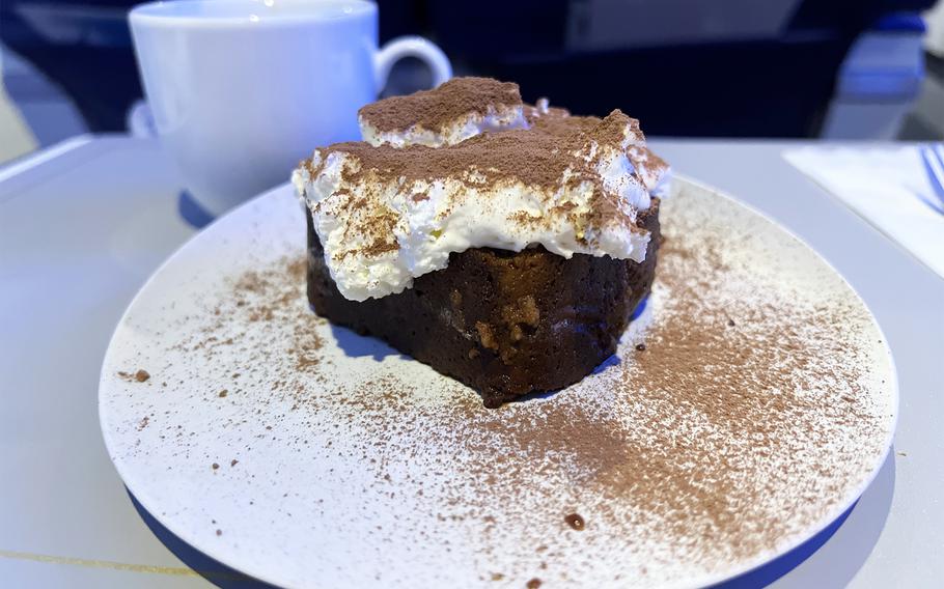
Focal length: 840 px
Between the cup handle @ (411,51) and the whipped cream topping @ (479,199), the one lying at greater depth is the cup handle.
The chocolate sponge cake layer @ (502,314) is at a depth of 7.0 inches.
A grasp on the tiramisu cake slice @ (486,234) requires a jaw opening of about 3.0 inches.
